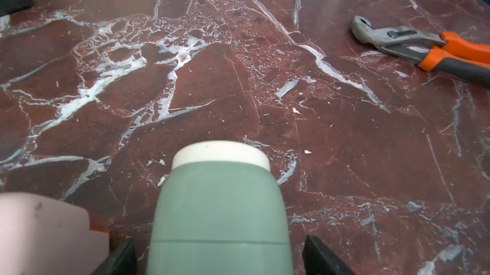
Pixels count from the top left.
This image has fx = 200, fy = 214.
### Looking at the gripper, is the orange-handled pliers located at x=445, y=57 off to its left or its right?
right

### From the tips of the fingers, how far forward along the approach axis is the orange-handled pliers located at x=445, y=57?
around 0.160 m

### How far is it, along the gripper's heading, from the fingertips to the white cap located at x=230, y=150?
around 0.011 m

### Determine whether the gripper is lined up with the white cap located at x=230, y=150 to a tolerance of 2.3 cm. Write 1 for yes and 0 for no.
0

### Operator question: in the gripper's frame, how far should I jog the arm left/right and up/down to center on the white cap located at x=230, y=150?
0.004 m to the right, 0.041 m up

